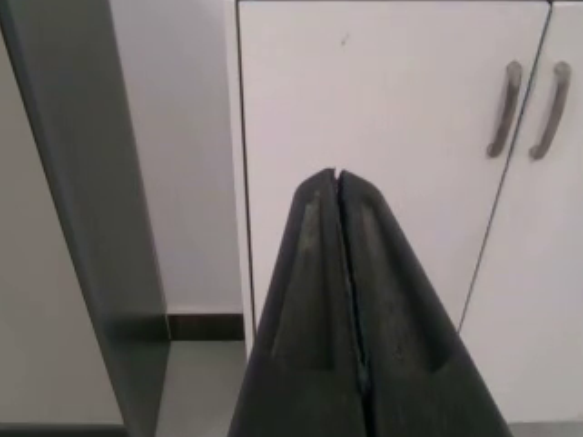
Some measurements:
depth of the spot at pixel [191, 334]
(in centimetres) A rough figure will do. about 116 cm
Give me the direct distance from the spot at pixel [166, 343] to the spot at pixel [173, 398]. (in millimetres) about 99 mm
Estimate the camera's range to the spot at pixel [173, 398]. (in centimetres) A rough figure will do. about 107 cm
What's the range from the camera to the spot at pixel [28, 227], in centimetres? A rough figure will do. about 61 cm
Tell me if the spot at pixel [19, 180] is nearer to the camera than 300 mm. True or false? false
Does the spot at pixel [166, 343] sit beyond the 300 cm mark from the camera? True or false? false
